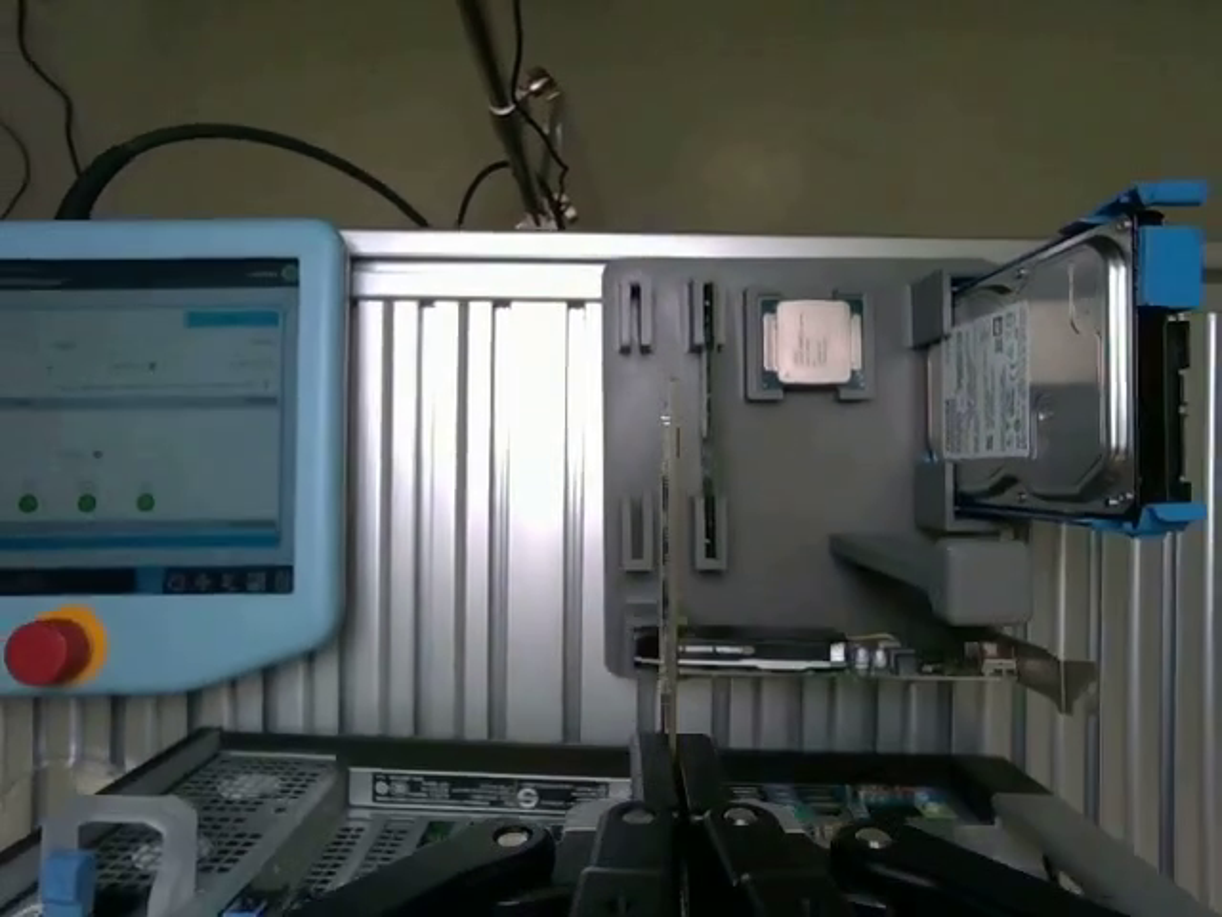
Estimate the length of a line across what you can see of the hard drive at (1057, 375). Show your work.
Physical span ≈ 10.4 cm
Endpoints: (1056, 242), (1059, 517)
Span in the image = √((1059 - 1056)² + (517 - 242)²) = 275 px
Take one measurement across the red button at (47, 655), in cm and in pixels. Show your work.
Physical span ≈ 3.0 cm
Endpoints: (47, 619), (47, 686)
Span in the image = 686 - 619 = 67 px
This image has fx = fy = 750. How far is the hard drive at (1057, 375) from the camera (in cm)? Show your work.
Depth = focal length × physical span / span in the image = 750 × 10.4 / 275 = 28.4 cm
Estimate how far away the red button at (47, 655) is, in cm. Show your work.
Depth = focal length × physical span / span in the image = 750 × 3.0 / 67 = 33.6 cm
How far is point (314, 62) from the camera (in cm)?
124.7
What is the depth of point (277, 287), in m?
0.366
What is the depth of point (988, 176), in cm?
125.4
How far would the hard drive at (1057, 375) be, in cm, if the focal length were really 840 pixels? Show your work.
Depth = focal length × physical span / span in the image = 840 × 10.4 / 275 = 31.8 cm
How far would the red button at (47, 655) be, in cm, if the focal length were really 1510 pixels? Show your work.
Depth = focal length × physical span / span in the image = 1510 × 3.0 / 67 = 67.6 cm
